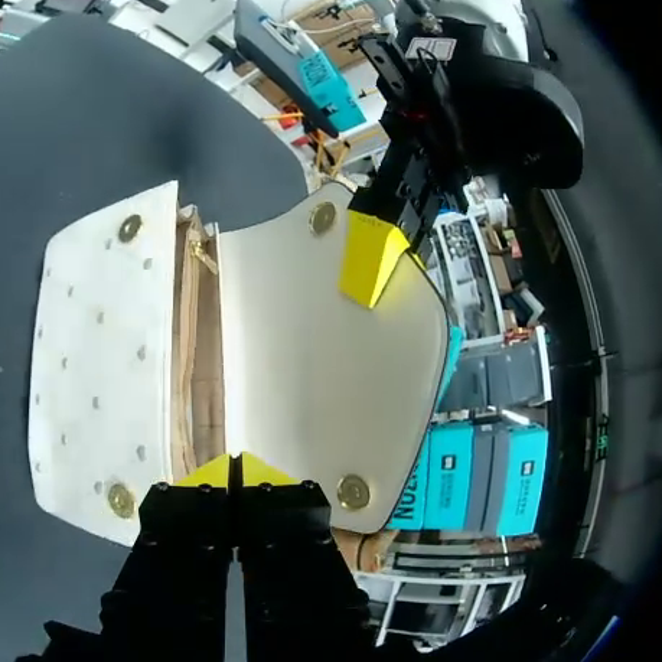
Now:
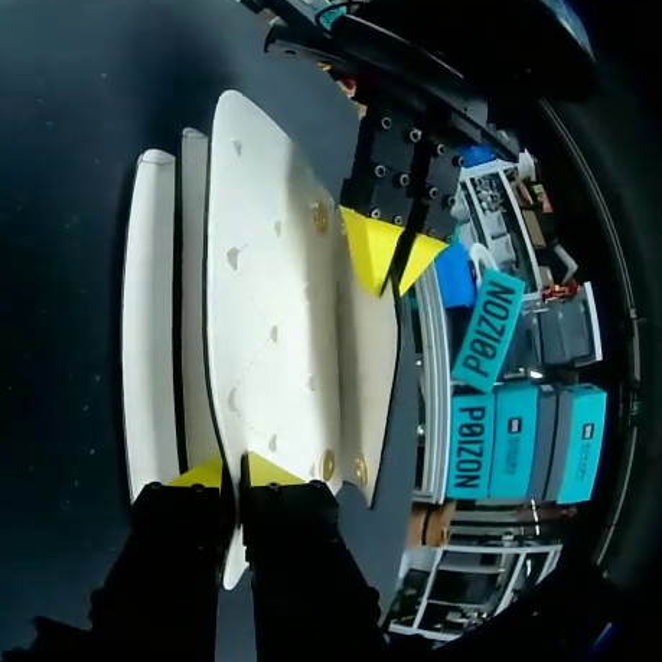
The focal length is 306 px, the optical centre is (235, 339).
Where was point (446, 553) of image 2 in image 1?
[404, 584]
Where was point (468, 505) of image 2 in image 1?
[428, 539]
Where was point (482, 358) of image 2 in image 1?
hidden
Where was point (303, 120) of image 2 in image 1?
[229, 201]
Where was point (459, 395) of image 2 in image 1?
hidden
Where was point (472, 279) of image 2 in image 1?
hidden
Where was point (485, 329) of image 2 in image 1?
hidden
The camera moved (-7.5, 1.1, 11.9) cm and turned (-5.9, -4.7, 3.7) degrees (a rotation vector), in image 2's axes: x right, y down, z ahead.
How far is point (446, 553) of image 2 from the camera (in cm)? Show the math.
In image 1: (404, 584)
Lens distortion: too large to triangulate
Estimated depth ~ 178.3 cm
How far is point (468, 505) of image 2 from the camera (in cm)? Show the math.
In image 1: (428, 539)
Lens distortion: too large to triangulate
Estimated depth ~ 192.3 cm
